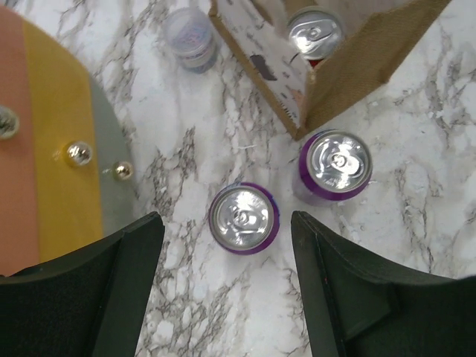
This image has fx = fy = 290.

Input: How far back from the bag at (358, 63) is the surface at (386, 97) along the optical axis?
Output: 3.7 in
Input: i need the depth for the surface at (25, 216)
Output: 7.6 in
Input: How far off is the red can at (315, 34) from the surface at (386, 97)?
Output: 6.2 in
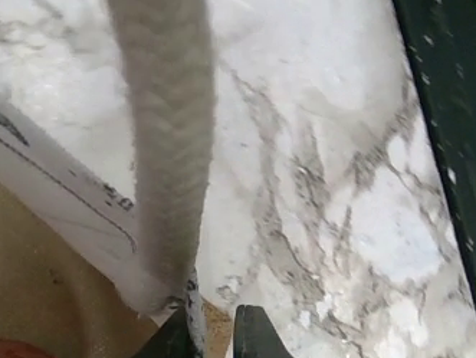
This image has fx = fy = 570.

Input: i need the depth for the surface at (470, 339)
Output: 10.7 in
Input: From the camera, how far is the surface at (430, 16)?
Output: 11.0 in
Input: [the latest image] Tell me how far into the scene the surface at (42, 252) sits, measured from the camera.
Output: 9.6 in
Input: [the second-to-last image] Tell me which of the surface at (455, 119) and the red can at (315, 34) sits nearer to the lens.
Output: The red can at (315, 34)
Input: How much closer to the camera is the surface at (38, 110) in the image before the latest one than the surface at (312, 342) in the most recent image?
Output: 1.7 in
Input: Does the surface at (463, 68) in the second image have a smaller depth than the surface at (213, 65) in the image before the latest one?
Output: Yes
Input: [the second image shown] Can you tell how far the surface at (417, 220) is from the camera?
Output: 10.7 in
